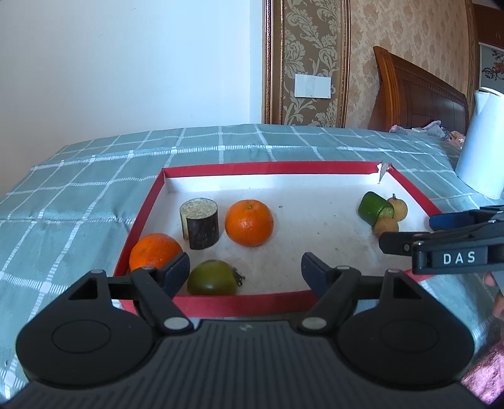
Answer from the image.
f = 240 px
1. For a 60 mm opening, is the dark cut cylinder narrow enough?
1: No
2: Yes
2: Yes
2. Which sits further from the lens, the green tomato or the wooden headboard?
1: the wooden headboard
2: the green tomato
1: the wooden headboard
3. How long would a straight line from the red-rimmed white tray at pixel column 268, row 167 to the dark cut cylinder at pixel column 199, row 222 be?
1: 85 mm
2: 213 mm
3: 135 mm
4: 337 mm
3: 135 mm
4. Tell me which of the red-rimmed white tray and the dark cut cylinder sits nearer to the lens.
1: the dark cut cylinder
2: the red-rimmed white tray
1: the dark cut cylinder
